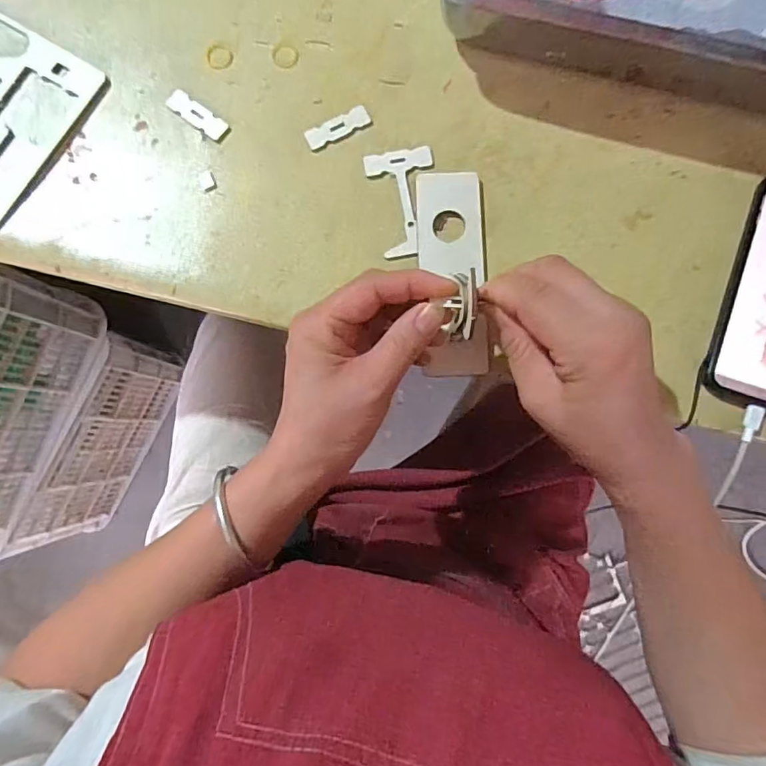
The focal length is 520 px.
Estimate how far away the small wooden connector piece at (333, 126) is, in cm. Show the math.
Opposite edges: (306, 143), (368, 113)
Actual span: about 5.0 cm
Span in pixels = sqrt((368 - 306)^2 + (143 - 113)^2) = 69 px
Distance = focal length * actual span / span in pixels = 520 * 5.0 / 69 = 37.7 cm
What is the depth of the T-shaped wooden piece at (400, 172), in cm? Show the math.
Opposite edges: (394, 150), (415, 256)
Actual span: about 7.8 cm
Span in pixels = sqrt((415 - 394)^2 + (256 - 150)^2) = 108 px
Distance = focal length * actual span / span in pixels = 520 * 7.8 / 108 = 37.6 cm
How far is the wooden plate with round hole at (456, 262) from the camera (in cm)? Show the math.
Opposite edges: (447, 172), (456, 376)
Actual span: about 14.4 cm
Span in pixels = sqrt((456 - 447)^2 + (376 - 172)^2) = 204 px
Distance = focal length * actual span / span in pixels = 520 * 14.4 / 204 = 36.7 cm
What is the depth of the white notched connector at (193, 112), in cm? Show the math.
Opposite edges: (170, 95), (225, 137)
Actual span: about 5.0 cm
Span in pixels = sqrt((225 - 170)^2 + (137 - 95)^2) = 69 px
Distance = focal length * actual span / span in pixels = 520 * 5.0 / 69 = 37.7 cm
